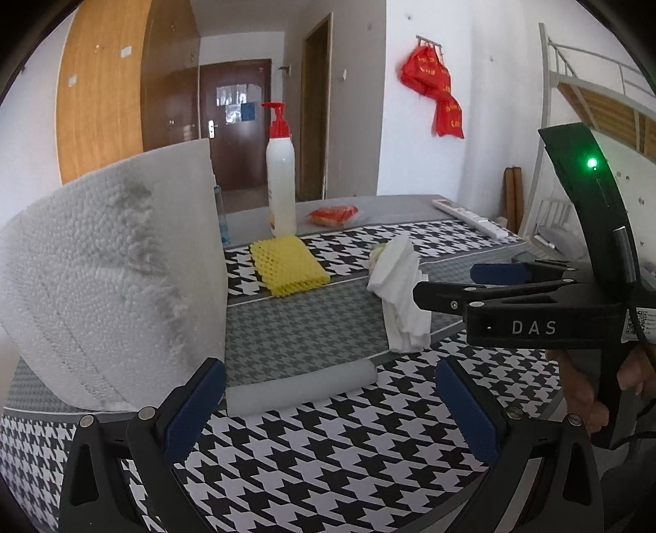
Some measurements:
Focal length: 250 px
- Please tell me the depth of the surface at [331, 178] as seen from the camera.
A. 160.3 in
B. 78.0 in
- B
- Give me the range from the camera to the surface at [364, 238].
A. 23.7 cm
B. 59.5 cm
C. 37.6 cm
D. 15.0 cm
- C
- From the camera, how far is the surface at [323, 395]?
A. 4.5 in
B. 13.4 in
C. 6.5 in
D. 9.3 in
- C
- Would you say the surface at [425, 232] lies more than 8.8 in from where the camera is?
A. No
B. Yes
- B
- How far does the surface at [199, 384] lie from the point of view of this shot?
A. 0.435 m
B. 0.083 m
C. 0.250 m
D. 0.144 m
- B
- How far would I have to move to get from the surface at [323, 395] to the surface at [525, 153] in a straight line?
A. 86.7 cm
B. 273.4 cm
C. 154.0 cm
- B
